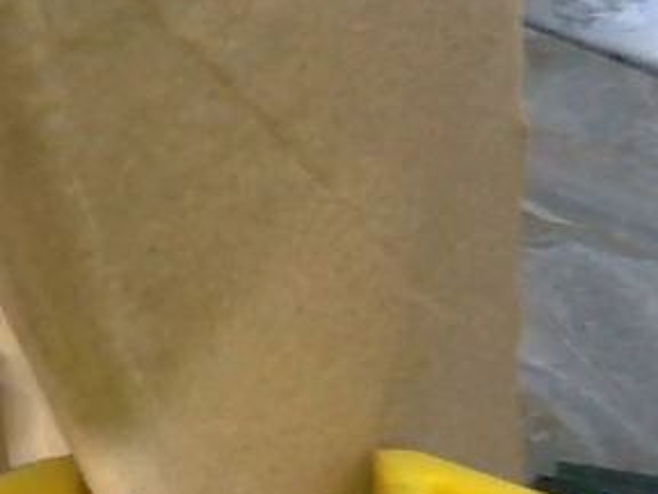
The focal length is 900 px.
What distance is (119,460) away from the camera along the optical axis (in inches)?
3.00

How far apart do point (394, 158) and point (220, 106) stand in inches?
1.01

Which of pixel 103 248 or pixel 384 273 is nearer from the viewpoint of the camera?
pixel 103 248

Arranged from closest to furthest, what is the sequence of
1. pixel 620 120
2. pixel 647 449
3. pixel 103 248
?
pixel 103 248
pixel 647 449
pixel 620 120

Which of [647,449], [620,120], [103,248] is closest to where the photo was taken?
[103,248]

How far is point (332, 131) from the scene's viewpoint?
86 mm

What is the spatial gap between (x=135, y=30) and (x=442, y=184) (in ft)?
0.154

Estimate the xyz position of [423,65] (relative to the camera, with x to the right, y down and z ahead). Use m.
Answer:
(0.010, -0.019, 0.094)

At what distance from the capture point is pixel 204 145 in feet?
0.244

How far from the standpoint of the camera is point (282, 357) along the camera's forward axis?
3.47 inches

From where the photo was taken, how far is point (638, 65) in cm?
52.3

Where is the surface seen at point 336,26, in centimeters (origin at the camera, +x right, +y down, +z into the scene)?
(0.1, -2.1, 8.2)

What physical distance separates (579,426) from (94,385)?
1.306 ft

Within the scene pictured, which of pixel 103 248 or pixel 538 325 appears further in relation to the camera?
pixel 538 325

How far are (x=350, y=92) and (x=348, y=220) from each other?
0.013 metres

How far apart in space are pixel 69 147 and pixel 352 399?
4.8 cm

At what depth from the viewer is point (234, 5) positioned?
72 millimetres

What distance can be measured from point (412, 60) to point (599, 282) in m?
0.398

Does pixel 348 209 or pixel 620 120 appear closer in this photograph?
pixel 348 209

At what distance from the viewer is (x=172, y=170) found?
2.85 inches

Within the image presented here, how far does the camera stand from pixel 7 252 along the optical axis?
6.4 cm

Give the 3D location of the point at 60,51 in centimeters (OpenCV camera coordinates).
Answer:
(-1.9, -1.4, 6.1)

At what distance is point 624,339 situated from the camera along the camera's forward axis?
0.457m
